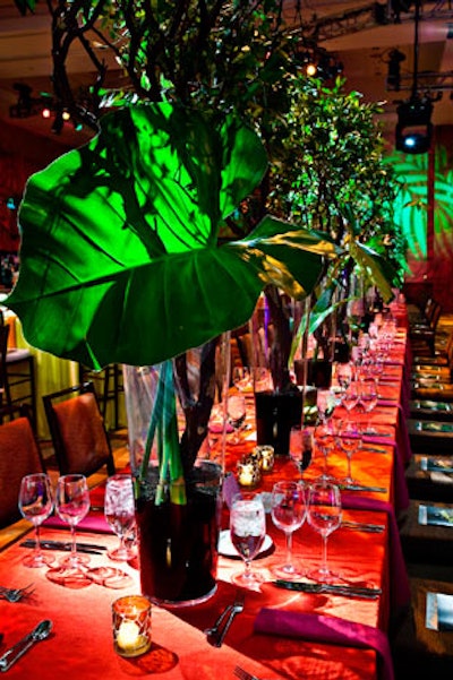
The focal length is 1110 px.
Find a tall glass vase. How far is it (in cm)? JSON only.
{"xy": [176, 476], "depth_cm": 208.3}
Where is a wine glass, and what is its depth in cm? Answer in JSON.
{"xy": [324, 523], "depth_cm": 227.8}
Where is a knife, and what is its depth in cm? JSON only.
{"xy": [330, 588], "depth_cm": 219.2}
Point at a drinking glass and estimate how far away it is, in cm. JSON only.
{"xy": [288, 521], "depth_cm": 228.3}
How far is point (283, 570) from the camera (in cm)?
227.5
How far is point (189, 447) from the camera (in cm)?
211.7
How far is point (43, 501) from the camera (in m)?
2.369
